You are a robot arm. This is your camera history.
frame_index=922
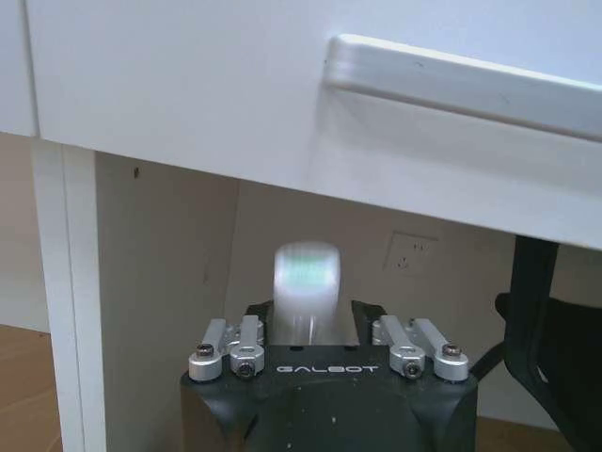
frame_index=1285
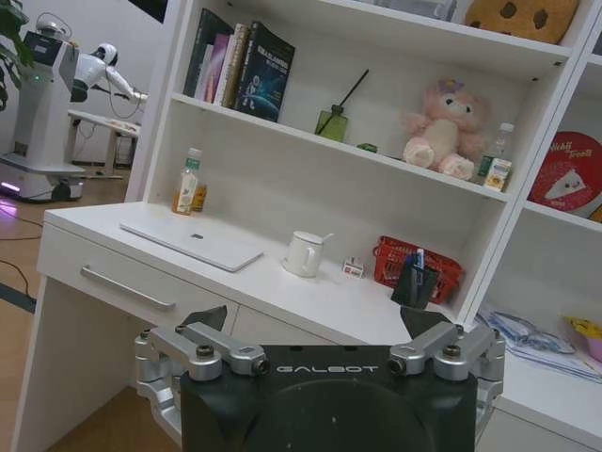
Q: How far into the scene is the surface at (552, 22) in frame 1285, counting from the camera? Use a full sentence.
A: The surface at (552, 22) in frame 1285 appears at a camera distance of 884 mm.
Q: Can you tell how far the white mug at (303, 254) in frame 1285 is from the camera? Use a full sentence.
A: The distance between the lens and the white mug at (303, 254) in frame 1285 is 896 mm.
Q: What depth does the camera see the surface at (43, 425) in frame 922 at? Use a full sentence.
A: The surface at (43, 425) in frame 922 lies at roughly 649 mm from the camera.
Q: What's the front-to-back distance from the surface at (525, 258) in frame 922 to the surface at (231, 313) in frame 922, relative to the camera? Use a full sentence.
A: The camera's distance to the surface at (231, 313) in frame 922 is greater than its distance to the surface at (525, 258) in frame 922 by 338 mm.
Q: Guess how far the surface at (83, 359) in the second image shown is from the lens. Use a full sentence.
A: The image puts the surface at (83, 359) in the second image shown at a depth of 1093 mm.
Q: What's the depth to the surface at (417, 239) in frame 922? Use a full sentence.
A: From the look of it, the surface at (417, 239) in frame 922 is 682 mm from the camera.
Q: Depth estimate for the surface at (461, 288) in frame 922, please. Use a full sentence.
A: The distance from the camera to the surface at (461, 288) in frame 922 comes out to 709 mm.
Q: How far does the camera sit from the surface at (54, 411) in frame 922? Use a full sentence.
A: Looking through the camera, the surface at (54, 411) in frame 922 is about 676 mm away.
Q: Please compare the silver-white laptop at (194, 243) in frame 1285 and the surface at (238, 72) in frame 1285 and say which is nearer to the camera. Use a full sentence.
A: From the camera's viewpoint, the closer of the silver-white laptop at (194, 243) in frame 1285 and the surface at (238, 72) in frame 1285 is the silver-white laptop at (194, 243) in frame 1285.
